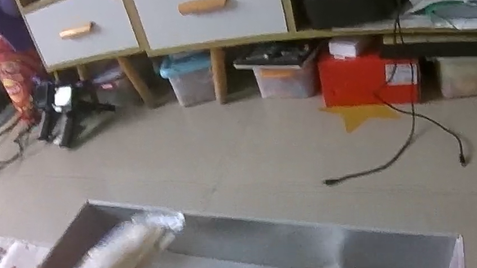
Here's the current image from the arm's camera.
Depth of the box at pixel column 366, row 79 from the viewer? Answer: 35.6 in
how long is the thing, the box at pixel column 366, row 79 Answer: 8.8 in
